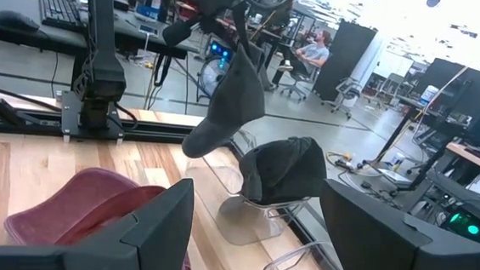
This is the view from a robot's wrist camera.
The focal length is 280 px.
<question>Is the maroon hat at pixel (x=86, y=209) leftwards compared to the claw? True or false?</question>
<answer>True.</answer>
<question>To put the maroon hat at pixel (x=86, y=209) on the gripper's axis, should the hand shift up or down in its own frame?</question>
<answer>It's down.</answer>
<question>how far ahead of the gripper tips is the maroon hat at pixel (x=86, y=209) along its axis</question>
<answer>25.7 cm more.</answer>
